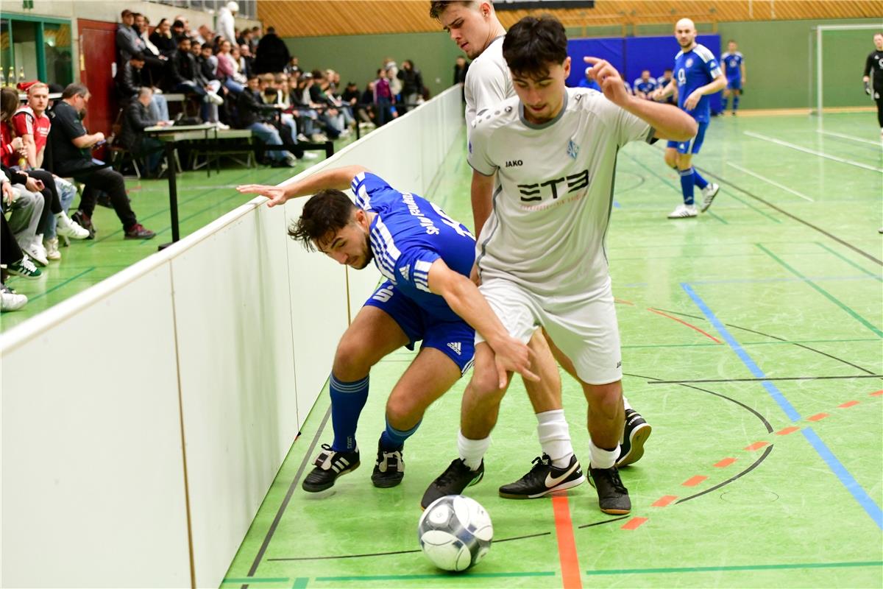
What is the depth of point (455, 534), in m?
3.684
